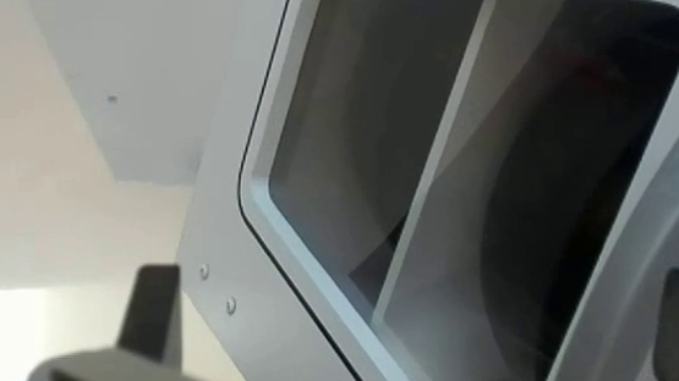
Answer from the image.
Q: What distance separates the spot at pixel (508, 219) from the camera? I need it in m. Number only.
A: 0.311
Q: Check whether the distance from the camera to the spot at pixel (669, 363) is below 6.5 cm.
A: No.
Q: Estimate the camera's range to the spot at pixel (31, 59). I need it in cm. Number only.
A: 44.2
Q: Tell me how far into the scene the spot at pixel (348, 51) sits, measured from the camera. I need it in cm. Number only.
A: 39.5
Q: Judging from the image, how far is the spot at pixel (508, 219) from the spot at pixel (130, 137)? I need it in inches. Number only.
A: 9.8
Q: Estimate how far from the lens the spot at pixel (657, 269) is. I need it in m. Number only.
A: 0.198
